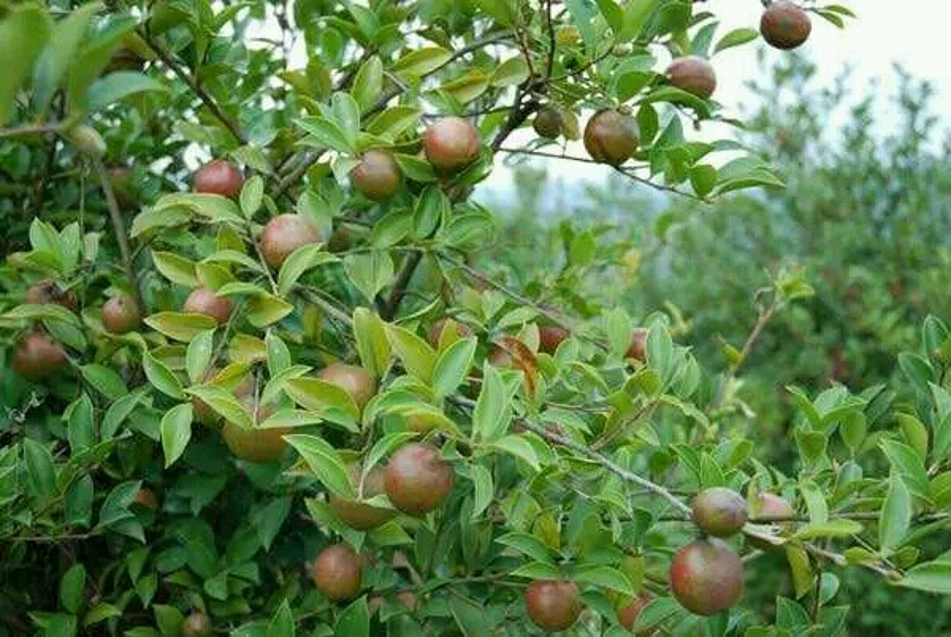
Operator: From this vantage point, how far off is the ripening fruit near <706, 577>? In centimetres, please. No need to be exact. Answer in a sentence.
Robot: I'd say 95 cm.
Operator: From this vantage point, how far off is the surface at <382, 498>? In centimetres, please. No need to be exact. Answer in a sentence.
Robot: I'd say 98 cm.
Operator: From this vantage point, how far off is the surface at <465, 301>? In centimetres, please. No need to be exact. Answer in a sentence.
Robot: I'd say 117 cm.
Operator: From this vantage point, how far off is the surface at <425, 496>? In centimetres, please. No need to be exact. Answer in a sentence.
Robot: I'd say 96 cm.
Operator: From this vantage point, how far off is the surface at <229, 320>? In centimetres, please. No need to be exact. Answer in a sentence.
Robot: I'd say 107 cm.
